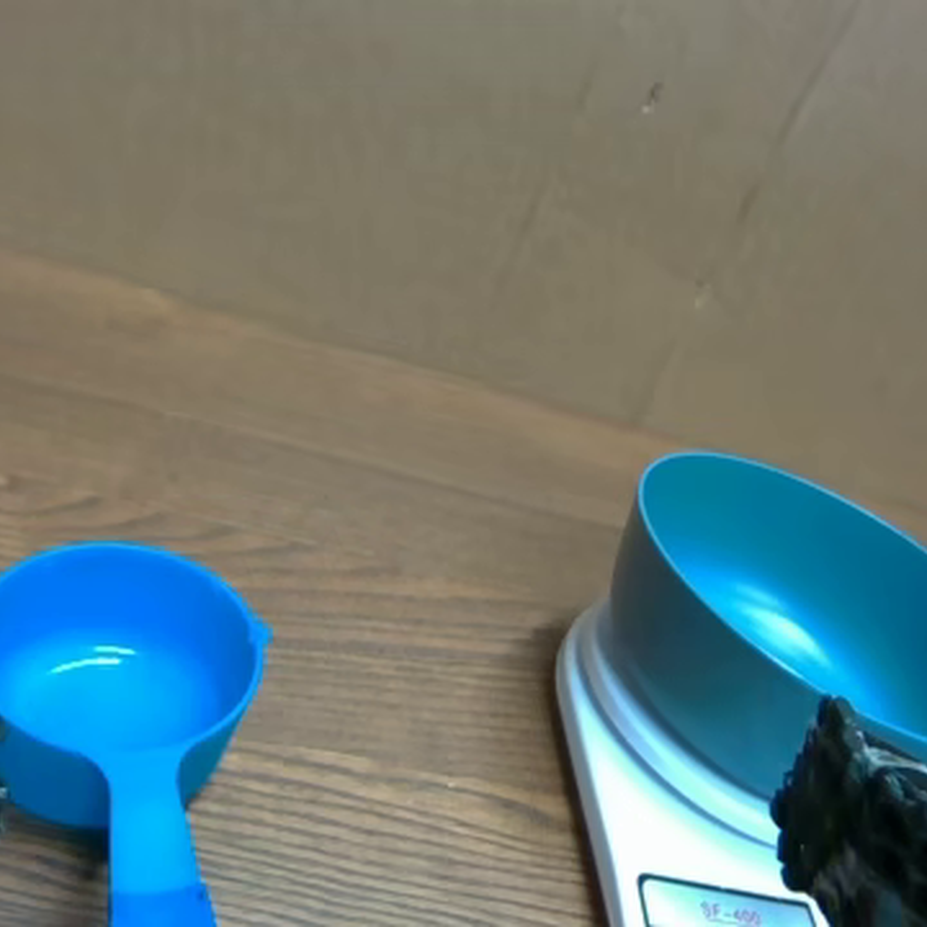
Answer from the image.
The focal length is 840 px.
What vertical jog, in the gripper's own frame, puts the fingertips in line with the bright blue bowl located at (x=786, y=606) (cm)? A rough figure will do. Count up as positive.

-17

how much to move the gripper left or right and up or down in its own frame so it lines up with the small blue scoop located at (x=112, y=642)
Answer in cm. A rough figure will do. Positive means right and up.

[-11, -12]

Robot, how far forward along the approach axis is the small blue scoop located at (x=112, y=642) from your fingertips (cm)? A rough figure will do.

17

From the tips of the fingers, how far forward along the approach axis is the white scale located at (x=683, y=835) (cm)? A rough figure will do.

14

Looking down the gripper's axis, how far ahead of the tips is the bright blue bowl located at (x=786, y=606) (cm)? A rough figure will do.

26

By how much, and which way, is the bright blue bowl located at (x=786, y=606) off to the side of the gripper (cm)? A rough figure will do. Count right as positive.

+18

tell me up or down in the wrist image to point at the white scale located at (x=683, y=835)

down

